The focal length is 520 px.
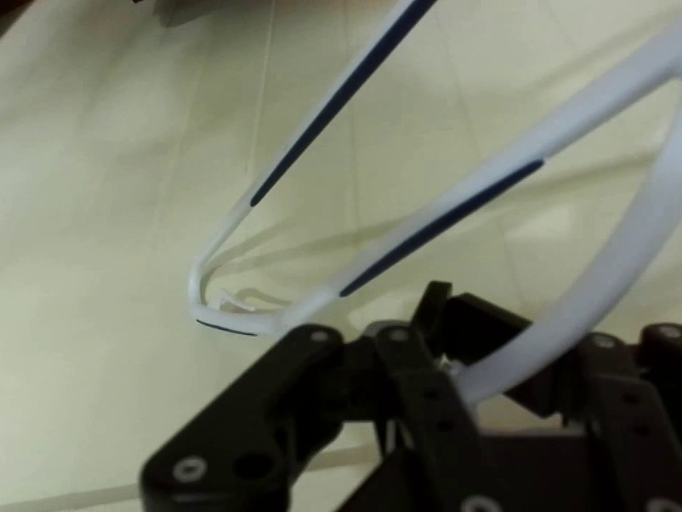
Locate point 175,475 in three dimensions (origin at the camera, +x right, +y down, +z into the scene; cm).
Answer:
(-2.6, 3.5, 8.3)

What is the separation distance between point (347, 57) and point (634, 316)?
0.34 m

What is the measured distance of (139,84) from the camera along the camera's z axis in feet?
2.02

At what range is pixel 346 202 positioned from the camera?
0.35 meters

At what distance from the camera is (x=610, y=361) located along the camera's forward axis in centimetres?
11.4

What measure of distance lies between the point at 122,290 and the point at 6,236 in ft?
0.67

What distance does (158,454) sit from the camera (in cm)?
8.9

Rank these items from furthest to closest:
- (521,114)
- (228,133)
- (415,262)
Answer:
(228,133), (521,114), (415,262)

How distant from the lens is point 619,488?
7.2cm

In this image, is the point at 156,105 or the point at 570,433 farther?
the point at 156,105

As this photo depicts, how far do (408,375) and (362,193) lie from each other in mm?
252

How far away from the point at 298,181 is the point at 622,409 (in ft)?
1.03

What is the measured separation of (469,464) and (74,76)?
2.627 feet

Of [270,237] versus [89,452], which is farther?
[270,237]

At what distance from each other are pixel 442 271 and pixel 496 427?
6.45 inches

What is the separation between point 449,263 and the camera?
0.942 feet

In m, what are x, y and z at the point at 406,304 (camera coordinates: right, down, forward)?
(0.036, 0.026, 0.281)

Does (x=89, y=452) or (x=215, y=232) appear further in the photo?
(x=215, y=232)

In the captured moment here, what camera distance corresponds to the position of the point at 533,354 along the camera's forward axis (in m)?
0.12

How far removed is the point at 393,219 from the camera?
1.059ft

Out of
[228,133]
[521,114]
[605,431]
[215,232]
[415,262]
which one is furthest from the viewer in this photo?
[228,133]

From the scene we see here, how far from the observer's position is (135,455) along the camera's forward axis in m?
0.28

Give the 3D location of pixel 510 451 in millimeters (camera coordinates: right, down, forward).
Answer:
(30, 34, 91)
